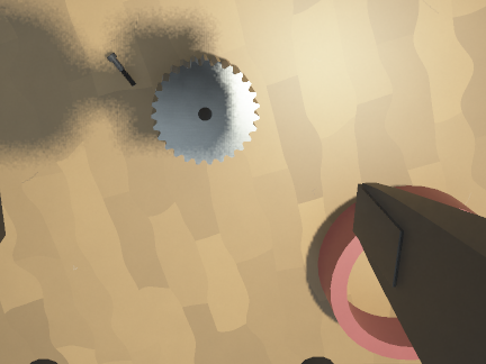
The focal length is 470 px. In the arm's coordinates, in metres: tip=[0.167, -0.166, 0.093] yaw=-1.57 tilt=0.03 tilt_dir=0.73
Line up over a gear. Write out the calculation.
Gear: pixel (204, 126)
Going straight down, the gripper lands at: (180, 128)
Gap right in the picture ~ 0.011 m
Gap up in the picture ~ 0.001 m
Picture right, in the arm's axes = (cos(yaw), sin(yaw)) = (cos(-1.57), sin(-1.57)) = (0.001, -1.000)
Picture up, in the arm's axes = (-sin(yaw), cos(yaw)) = (1.000, 0.001)
Move = gap right * picture right + gap up * picture up = 0.011 * (0.001, -1.000) + 0.001 * (1.000, 0.001) = (0.001, -0.011) m
Target = tip + move = (0.167, -0.166) + (0.001, -0.011) = (0.168, -0.177) m
Length of the move = sqrt(0.001**2 + (-0.011)**2) = 0.011 m
Lined up to begin with (within 0.02 m)? 0.011 < 0.02, so yes
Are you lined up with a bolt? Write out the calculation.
Bolt: pixel (120, 67)
Going straight down, the gripper lands at: (180, 128)
Gap right in the picture ~ -0.030 m
Gap up in the picture ~ 0.027 m
Picture right, in the arm's axes = (cos(yaw), sin(yaw)) = (cos(-1.57), sin(-1.57)) = (0.001, -1.000)
Picture up, in the arm's axes = (-sin(yaw), cos(yaw)) = (1.000, 0.001)
Move = gap right * picture right + gap up * picture up = -0.030 * (0.001, -1.000) + 0.027 * (1.000, 0.001) = (0.027, 0.030) m
Target = tip + move = (0.167, -0.166) + (0.027, 0.030) = (0.194, -0.136) m
Length of the move = sqrt(0.027**2 + 0.030**2) = 0.040 m
Lined up (within 0.02 m)? 0.040 >= 0.02, so no
